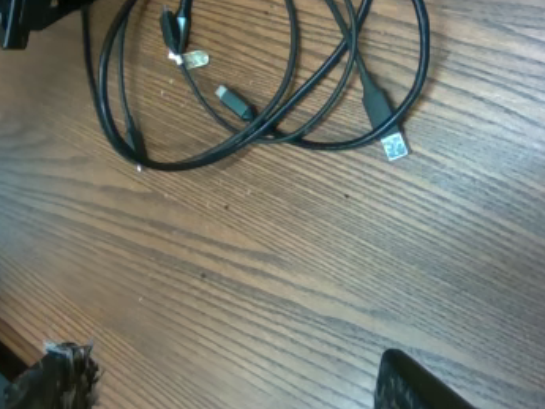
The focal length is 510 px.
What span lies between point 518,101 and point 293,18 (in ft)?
0.437

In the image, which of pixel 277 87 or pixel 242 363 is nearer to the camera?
pixel 277 87

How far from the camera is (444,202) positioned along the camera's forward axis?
276mm

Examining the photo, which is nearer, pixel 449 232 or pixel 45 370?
pixel 45 370

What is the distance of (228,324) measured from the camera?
347 mm

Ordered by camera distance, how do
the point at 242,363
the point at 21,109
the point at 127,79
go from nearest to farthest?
the point at 242,363 → the point at 127,79 → the point at 21,109

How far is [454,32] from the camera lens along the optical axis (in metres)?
0.267

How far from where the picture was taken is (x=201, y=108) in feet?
1.128

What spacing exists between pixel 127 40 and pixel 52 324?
247mm

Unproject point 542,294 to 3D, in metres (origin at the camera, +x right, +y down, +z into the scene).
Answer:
(0.131, 0.043, 0.258)

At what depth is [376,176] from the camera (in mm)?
291

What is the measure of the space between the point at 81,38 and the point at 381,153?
0.256 meters

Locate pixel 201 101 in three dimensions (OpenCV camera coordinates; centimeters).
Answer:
(-4.8, -6.9, 34.1)

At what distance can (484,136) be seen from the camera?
264 mm

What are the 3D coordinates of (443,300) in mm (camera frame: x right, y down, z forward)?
(90, 51, 280)

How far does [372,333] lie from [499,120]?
13.5 cm

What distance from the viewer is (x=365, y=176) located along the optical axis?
0.965 ft

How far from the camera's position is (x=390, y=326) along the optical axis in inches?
11.59

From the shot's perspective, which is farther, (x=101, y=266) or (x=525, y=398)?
(x=101, y=266)

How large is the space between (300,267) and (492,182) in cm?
11.8

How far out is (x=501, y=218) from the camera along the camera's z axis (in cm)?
26.4

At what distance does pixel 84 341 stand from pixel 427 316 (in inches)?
10.88

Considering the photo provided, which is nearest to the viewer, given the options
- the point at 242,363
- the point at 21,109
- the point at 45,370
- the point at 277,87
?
the point at 45,370
